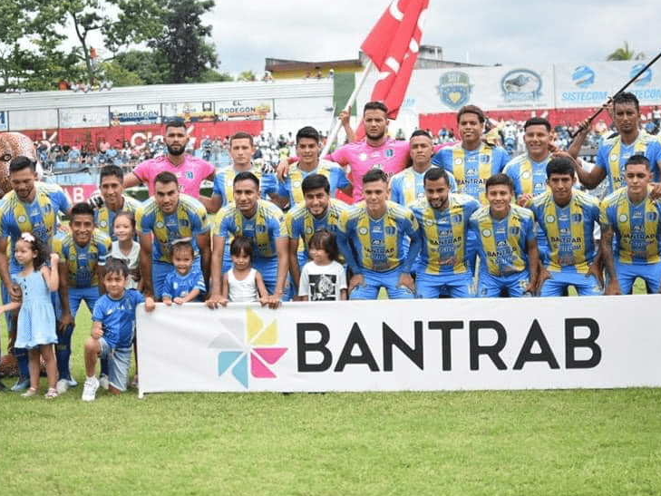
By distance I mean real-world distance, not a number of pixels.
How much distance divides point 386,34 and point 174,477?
23.1 ft

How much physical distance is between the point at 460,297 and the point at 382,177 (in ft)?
3.78

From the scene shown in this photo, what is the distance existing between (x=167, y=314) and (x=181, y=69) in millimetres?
67117

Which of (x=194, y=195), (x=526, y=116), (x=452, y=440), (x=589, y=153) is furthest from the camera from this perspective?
(x=526, y=116)

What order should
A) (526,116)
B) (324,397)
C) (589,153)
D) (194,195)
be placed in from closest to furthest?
(324,397)
(194,195)
(589,153)
(526,116)

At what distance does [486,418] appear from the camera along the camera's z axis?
6.71m

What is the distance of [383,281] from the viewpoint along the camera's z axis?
8.21 m

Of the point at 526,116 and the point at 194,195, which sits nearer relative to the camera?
the point at 194,195

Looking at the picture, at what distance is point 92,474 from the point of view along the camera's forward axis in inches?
220

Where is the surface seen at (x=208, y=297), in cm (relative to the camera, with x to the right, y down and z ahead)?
(-102, 41, 822)

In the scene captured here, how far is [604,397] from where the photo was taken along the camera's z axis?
723 centimetres

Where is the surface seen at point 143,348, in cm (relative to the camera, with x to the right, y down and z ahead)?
(-145, 78, 765)

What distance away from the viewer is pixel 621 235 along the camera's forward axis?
317 inches

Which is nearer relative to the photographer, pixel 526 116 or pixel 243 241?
pixel 243 241

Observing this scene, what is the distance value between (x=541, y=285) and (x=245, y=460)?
326cm

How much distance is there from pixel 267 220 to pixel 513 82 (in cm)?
3135

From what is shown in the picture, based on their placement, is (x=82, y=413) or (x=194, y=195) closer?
(x=82, y=413)

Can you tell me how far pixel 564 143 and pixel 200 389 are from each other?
30.5m

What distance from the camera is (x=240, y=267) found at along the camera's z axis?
7938 millimetres

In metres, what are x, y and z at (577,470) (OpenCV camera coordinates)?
(1.35, 1.22, 5.53)

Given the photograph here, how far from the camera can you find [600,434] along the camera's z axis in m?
6.24

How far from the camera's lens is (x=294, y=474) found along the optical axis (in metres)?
5.51

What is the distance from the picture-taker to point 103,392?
313 inches
